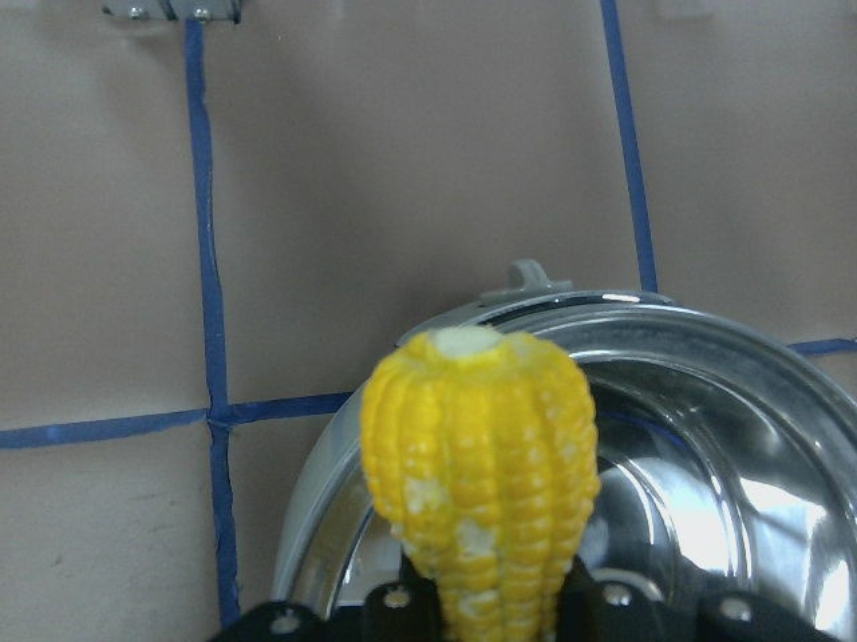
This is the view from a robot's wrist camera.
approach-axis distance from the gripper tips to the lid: 11.5 cm
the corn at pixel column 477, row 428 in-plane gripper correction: 0.3 cm to the left, 4.1 cm up
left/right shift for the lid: 11.8 cm to the right
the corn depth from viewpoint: 12.1 cm
